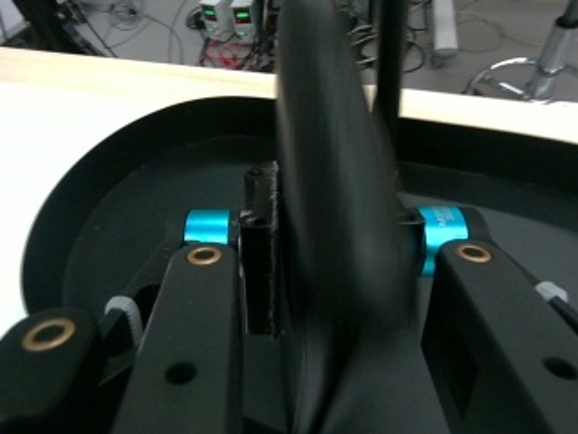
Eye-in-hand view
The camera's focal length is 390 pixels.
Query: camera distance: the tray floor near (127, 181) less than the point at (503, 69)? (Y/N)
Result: Y
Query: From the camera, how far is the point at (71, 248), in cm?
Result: I'd say 20 cm.
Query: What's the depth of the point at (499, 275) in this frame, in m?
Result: The depth is 0.07 m.
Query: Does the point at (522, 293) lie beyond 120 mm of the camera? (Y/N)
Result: N
